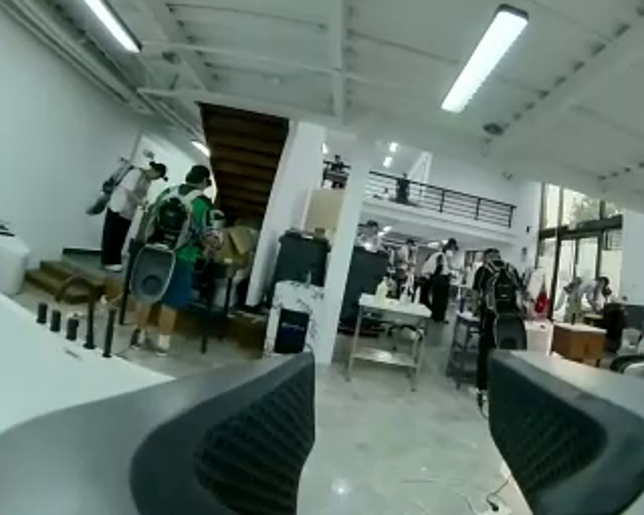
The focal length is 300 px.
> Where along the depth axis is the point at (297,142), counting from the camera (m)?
3.79 metres
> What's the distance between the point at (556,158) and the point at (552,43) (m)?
2.08 metres
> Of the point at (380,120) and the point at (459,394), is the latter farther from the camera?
no
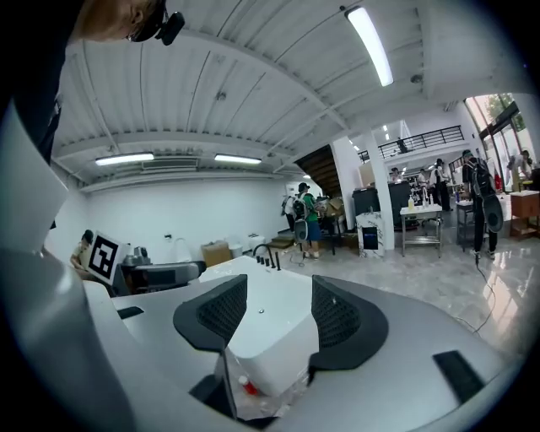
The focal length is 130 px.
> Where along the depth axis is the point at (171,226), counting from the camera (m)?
2.77 metres
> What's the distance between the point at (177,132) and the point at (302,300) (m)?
2.98 metres
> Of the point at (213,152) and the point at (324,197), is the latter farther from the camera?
yes
